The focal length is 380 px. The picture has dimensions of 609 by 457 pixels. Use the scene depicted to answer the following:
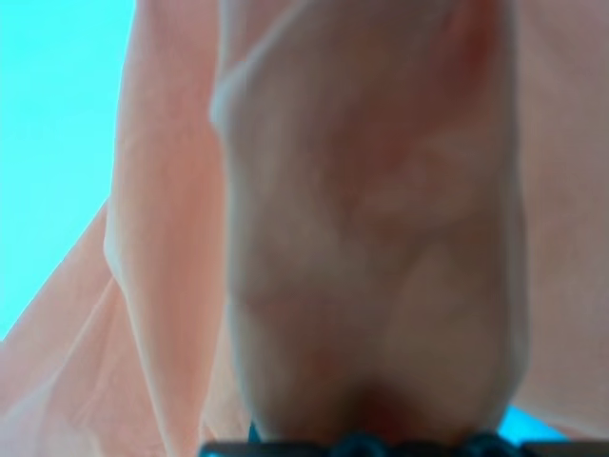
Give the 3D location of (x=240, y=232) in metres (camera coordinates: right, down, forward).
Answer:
(-0.022, 0.001, 0.126)

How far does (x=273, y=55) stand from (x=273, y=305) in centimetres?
8.0

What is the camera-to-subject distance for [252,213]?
0.125 metres

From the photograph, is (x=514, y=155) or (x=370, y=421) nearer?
(x=370, y=421)

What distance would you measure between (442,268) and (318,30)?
8.3cm

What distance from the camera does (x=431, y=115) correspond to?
0.413 ft

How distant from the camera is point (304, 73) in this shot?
0.374 feet

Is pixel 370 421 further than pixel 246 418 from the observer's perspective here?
No

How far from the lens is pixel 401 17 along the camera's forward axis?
0.115m

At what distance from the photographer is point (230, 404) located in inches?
5.92

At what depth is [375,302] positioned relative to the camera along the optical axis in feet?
0.383

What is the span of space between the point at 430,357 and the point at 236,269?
0.219 ft

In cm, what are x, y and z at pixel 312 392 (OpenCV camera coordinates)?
(0.2, 4.9, 11.1)

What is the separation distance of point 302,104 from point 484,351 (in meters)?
0.096

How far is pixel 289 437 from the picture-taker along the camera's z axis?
0.112 m

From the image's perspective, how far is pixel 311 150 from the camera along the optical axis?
0.382 feet

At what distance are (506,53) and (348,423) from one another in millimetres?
132

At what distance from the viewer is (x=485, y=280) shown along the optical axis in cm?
12.1

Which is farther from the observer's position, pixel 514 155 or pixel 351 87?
pixel 514 155

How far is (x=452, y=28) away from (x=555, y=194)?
6.8 cm

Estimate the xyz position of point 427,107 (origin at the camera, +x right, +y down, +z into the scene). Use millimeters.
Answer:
(41, -41, 125)
